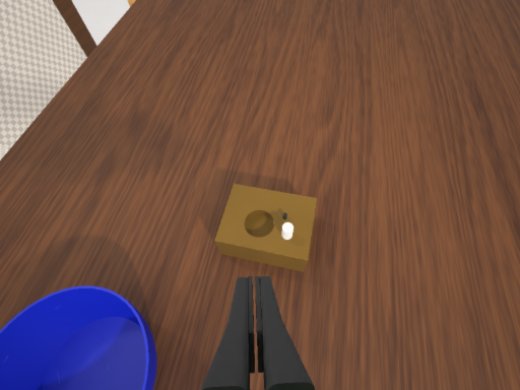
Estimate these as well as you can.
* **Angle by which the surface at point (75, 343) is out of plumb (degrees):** 90
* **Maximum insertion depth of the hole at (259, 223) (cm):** 1
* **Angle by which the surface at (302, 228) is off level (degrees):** 0
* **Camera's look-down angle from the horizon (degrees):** 59
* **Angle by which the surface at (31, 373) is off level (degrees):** 70
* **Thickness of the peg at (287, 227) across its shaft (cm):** 1
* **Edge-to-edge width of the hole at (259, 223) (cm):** 3
